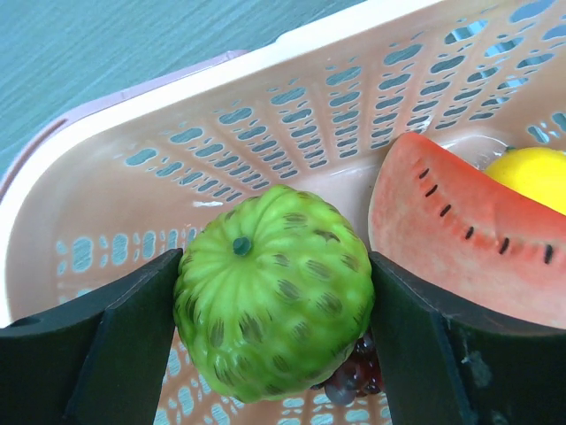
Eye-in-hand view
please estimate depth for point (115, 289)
It's 9.9 cm away.
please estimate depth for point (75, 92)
It's 31.6 cm away.
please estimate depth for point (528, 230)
It's 15.6 cm away.
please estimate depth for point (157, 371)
It's 11.3 cm away.
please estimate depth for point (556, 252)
It's 14.7 cm away.
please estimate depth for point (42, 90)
It's 32.3 cm away.
